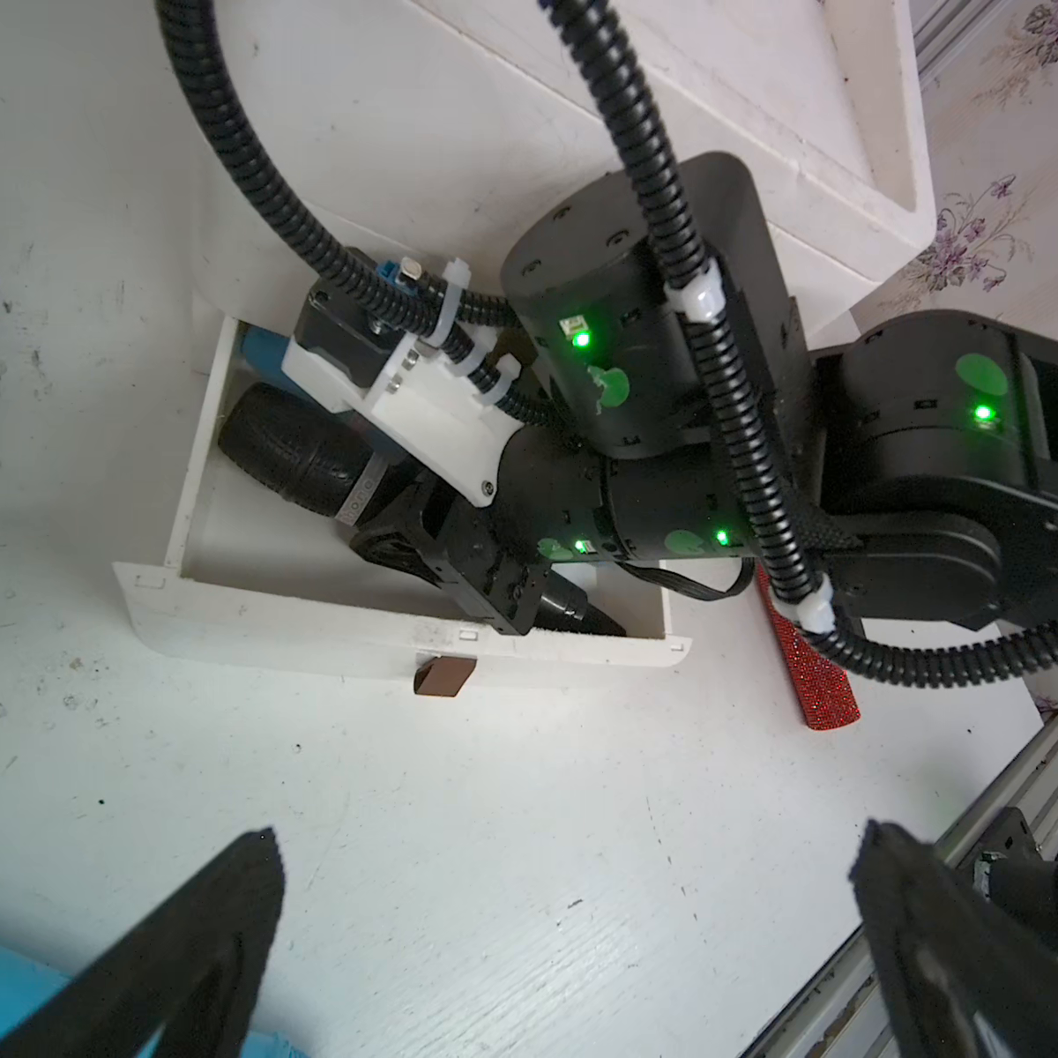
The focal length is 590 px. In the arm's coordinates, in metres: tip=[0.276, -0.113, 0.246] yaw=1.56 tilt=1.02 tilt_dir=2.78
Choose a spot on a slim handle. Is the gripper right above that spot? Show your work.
Slim handle: pixel (577, 614)
Going straight down, the gripper lands at: (331, 842)
Offset right in the picture ≈ 0.095 m
Offset up in the picture ≈ 0.100 m
Picture right, in the arm's axes = (cos(yaw), sin(yaw)) = (cos(1.56), sin(1.56)) = (0.011, 1.000)
Picture up, in the arm's axes = (-sin(yaw), cos(yaw)) = (-1.000, 0.011)
Move = offset right × picture right + offset up × picture up = 0.095 × (0.011, 1.000) + 0.100 × (-1.000, 0.011) = (-0.099, 0.096) m
New position = tip + move = (0.276, -0.113) + (-0.099, 0.096) = (0.177, -0.017) m
Length of the move = √((-0.099)² + 0.096²) = 0.138 m
Lined up (within 0.02 m)? 0.138 ≥ 0.02, so no
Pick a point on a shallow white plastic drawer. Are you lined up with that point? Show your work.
Shallow white plastic drawer: pixel (381, 633)
Going straight down, the gripper lands at: (331, 842)
Offset right in the picture ≈ -0.005 m (as if seen from straight overhead; perspective puts the point's pixel right of the landing spot)
Offset up in the picture ≈ 0.075 m
Picture right, in the arm's axes = (cos(yaw), sin(yaw)) = (cos(1.56), sin(1.56)) = (0.011, 1.000)
Picture up, in the arm's axes = (-sin(yaw), cos(yaw)) = (-1.000, 0.011)
Move = offset right × picture right + offset up × picture up = -0.005 × (0.011, 1.000) + 0.075 × (-1.000, 0.011) = (-0.075, -0.004) m
New position = tip + move = (0.276, -0.113) + (-0.075, -0.004) = (0.201, -0.117) m
Length of the move = √((-0.075)² + (-0.004)²) = 0.075 m
Lined up (within 0.02 m)? 0.075 ≥ 0.02, so no
